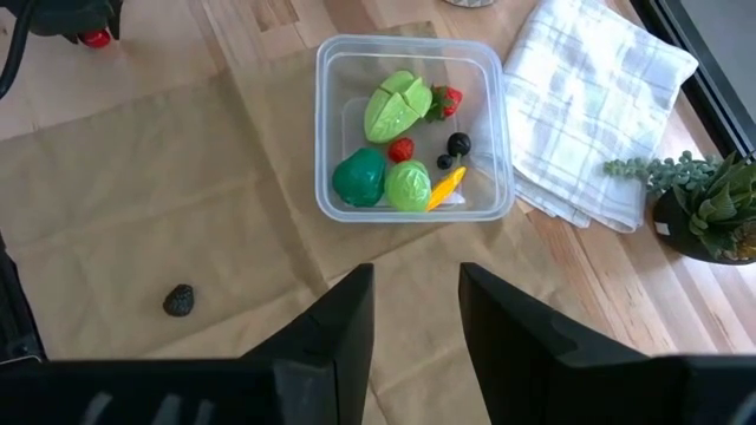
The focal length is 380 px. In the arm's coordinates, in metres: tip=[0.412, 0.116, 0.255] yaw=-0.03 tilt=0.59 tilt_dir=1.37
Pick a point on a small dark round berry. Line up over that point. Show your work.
Small dark round berry: at (444, 161)
Where the gripper would land: (367, 293)
Offset right in the picture ≈ 0.076 m
Offset up in the picture ≈ 0.131 m
Picture right, in the arm's axes = (cos(yaw), sin(yaw)) = (cos(-0.03), sin(-0.03)) = (1.000, -0.030)
Picture up, in the arm's axes = (-sin(yaw), cos(yaw)) = (0.030, 1.000)
Move = offset right × picture right + offset up × picture up = 0.076 × (1.000, -0.030) + 0.131 × (0.030, 1.000) = (0.080, 0.129) m
Goal = tip + move = (0.412, 0.116) + (0.080, 0.129) = (0.492, 0.245) m
Length of the move = √(0.080² + 0.129²) = 0.152 m
Lined up before moving (within 0.02 m)? 0.152 ≥ 0.02, so no
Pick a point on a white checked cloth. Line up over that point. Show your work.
White checked cloth: at (594, 74)
Where the gripper would land: (367, 293)
Offset right in the picture ≈ 0.256 m
Offset up in the picture ≈ 0.244 m
Picture right, in the arm's axes = (cos(yaw), sin(yaw)) = (cos(-0.03), sin(-0.03)) = (1.000, -0.030)
Picture up, in the arm's axes = (-sin(yaw), cos(yaw)) = (0.030, 1.000)
Move = offset right × picture right + offset up × picture up = 0.256 × (1.000, -0.030) + 0.244 × (0.030, 1.000) = (0.263, 0.236) m
Goal = tip + move = (0.412, 0.116) + (0.263, 0.236) = (0.675, 0.352) m
Length of the move = √(0.263² + 0.236²) = 0.353 m
Lined up before moving (within 0.02 m)? 0.353 ≥ 0.02, so no
